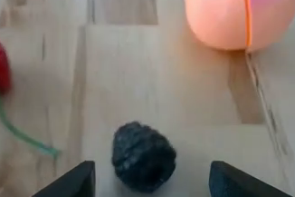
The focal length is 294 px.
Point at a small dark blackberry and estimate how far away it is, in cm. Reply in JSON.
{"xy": [145, 156], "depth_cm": 10.2}
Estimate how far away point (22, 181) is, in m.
0.11
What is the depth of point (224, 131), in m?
0.13
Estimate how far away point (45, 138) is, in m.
0.12
